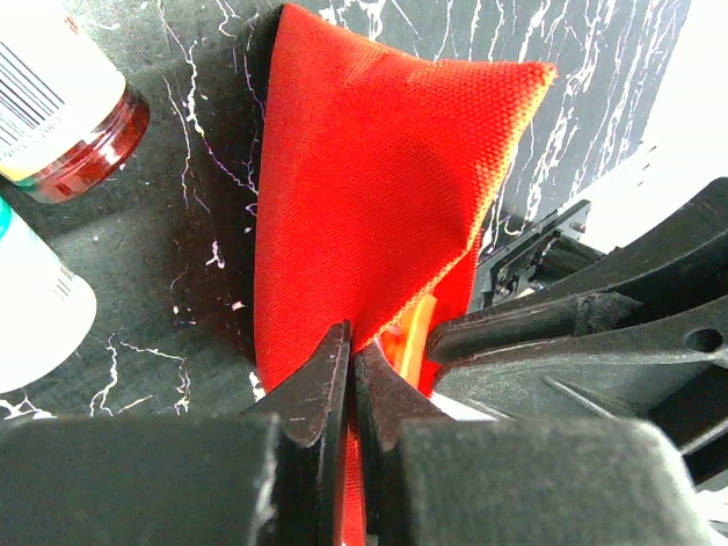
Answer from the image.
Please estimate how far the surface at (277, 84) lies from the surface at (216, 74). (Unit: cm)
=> about 2.5 cm
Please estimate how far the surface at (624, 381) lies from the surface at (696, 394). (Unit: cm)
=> about 2.2 cm
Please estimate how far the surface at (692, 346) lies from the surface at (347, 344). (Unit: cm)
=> about 10.2 cm
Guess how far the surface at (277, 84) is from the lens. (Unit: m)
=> about 0.174 m
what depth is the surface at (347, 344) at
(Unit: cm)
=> about 12.2 cm
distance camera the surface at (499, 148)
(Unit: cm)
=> about 10.3 cm
